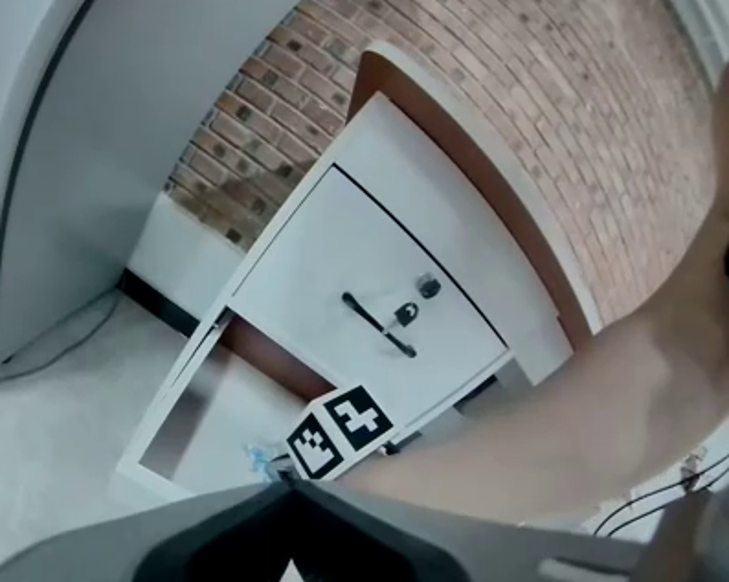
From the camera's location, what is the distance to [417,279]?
31.2 cm

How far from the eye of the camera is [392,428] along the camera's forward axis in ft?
0.78

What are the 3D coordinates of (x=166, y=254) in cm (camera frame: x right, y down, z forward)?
(-58.8, -13.9, 71.7)

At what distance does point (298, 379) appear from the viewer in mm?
469

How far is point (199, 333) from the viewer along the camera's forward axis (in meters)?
0.30

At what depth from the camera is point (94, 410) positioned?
1.278ft

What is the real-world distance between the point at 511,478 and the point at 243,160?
3.678 feet

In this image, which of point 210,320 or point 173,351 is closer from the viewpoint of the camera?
point 210,320

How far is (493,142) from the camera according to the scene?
221mm

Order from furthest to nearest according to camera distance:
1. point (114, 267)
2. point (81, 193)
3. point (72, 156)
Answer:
point (114, 267) → point (81, 193) → point (72, 156)

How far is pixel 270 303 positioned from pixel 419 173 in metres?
0.20

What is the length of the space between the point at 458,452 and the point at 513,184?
846mm

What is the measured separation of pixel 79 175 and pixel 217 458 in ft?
1.71

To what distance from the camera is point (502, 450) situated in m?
0.70

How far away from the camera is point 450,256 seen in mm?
308

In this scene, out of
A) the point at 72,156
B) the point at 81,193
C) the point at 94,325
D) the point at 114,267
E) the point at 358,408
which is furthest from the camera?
the point at 114,267

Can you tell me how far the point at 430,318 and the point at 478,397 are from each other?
2.544 ft

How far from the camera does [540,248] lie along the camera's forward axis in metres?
0.27

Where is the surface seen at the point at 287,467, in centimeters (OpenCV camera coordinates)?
(-8.2, 20.2, 26.7)

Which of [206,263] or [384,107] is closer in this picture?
[384,107]

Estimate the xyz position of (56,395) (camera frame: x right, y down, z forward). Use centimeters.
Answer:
(-65.4, 19.5, 33.4)

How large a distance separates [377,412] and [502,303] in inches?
7.84

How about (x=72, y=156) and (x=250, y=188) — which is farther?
(x=250, y=188)
